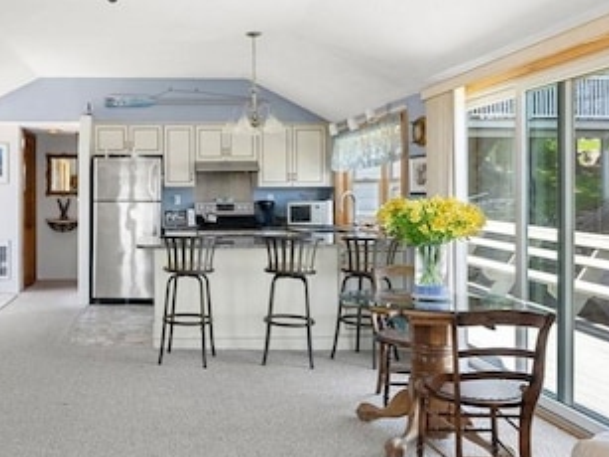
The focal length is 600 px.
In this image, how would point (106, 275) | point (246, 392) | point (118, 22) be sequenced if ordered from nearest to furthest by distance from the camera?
point (246, 392) → point (118, 22) → point (106, 275)

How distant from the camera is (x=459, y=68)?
15.0 ft

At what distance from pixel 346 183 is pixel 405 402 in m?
4.20

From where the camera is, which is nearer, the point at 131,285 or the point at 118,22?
the point at 118,22

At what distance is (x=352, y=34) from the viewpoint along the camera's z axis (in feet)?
15.5

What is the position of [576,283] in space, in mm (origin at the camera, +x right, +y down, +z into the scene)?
(1458, 292, 3797)

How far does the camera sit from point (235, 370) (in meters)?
4.42

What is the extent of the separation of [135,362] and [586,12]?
11.7 feet

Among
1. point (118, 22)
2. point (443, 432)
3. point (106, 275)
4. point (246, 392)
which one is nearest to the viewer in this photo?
point (443, 432)

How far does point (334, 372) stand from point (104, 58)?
3.84 m

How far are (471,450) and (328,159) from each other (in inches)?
182

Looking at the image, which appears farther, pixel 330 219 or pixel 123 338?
pixel 330 219

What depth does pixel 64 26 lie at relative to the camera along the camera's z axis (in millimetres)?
4682

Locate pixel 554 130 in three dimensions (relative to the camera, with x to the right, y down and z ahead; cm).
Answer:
(142, -59, 393)

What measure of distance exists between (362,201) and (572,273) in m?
3.29

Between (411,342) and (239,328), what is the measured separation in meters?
2.17

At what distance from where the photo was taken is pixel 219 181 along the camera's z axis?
7.38 metres

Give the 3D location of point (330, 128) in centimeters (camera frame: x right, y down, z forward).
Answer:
(26, -122, 746)

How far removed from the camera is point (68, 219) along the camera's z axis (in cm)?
819

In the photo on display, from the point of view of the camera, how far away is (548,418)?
12.7ft

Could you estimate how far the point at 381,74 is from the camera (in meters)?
5.41

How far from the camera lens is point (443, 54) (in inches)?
176

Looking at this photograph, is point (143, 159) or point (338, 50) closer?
point (338, 50)
